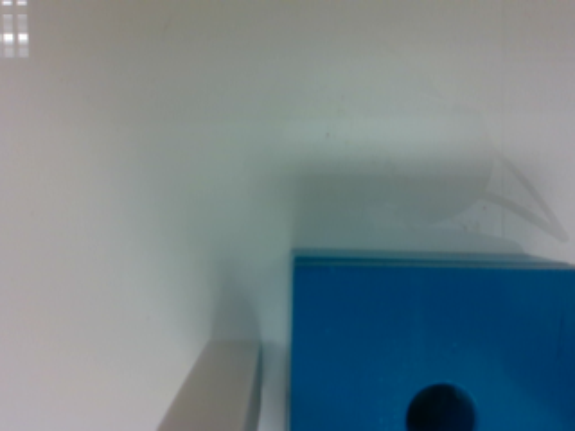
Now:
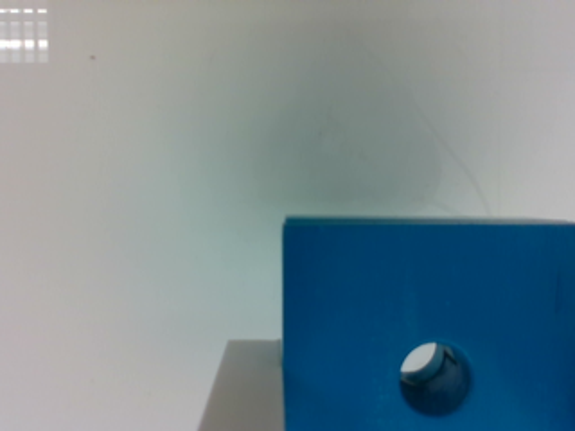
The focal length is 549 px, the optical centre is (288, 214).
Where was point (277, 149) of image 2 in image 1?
[268, 158]
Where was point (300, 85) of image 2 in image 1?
[302, 62]
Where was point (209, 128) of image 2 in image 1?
[166, 127]
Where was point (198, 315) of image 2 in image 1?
[154, 403]
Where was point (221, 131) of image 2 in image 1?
[185, 132]
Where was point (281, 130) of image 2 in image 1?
[273, 129]
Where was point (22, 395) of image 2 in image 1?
out of view
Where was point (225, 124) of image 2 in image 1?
[190, 122]
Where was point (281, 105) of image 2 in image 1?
[272, 92]
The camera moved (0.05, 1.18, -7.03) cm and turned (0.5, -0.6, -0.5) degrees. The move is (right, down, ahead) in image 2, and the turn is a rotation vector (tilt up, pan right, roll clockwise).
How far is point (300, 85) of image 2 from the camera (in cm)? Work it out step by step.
In image 1: (302, 62)
Lens distortion: small
With the camera's turn undone = (302, 62) rotated by (-0.5, 0.6, 0.5) degrees = (309, 67)
Disparity in y = 67 - 85 = -18 px
Pixels from centre = 67 - 214 = -147 px
Depth = (focal length * move down - pixels from centre * move ahead) / disparity = (549 * 1.18 - (-147) * (-7.03)) / (-18) = (647.82 - 1033.41) / (-18) = -385.59 / (-18) = 21.4 cm
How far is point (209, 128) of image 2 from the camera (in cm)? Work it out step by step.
In image 1: (166, 127)
Lens distortion: small
With the camera's turn undone = (166, 127) rotated by (-0.5, 0.6, 0.5) degrees = (173, 131)
Disparity in x = 173 - 209 = -36 px
Pixels from centre = 173 - 288 = -115 px
Depth = (focal length * move right - pixels from centre * move ahead) / disparity = (549 * 0.05 - (-115) * (-7.03)) / (-36) = (27.45 - 808.45) / (-36) = -781 / (-36) = 21.7 cm
